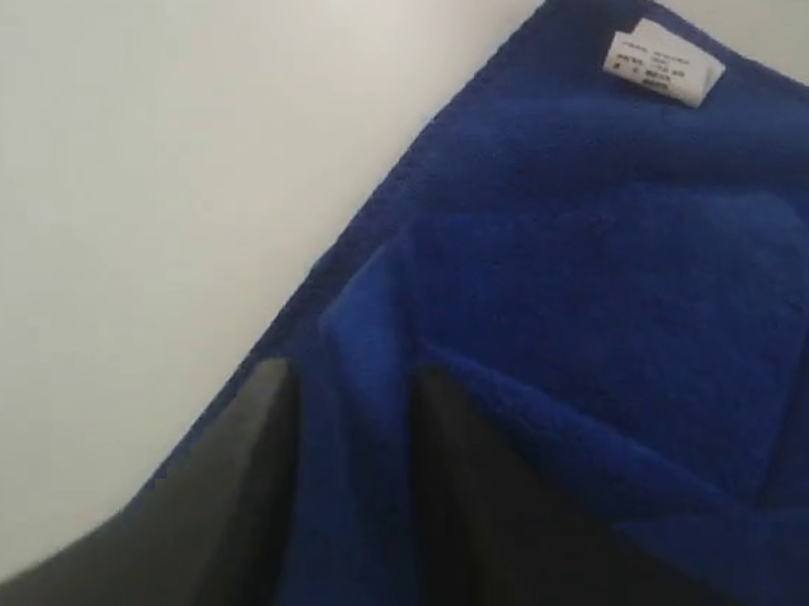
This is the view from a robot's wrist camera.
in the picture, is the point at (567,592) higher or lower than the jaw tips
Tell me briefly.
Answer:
The point at (567,592) is lower in the picture.
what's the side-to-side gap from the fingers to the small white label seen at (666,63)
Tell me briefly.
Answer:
Looks like 8.0cm to the right.
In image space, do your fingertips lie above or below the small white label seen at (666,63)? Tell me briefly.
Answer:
In the photo, the fingertips are below the small white label seen at (666,63).
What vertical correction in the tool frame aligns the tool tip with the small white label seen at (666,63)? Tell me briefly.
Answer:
Move 4.8cm up.
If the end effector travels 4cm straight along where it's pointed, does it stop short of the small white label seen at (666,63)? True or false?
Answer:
True.
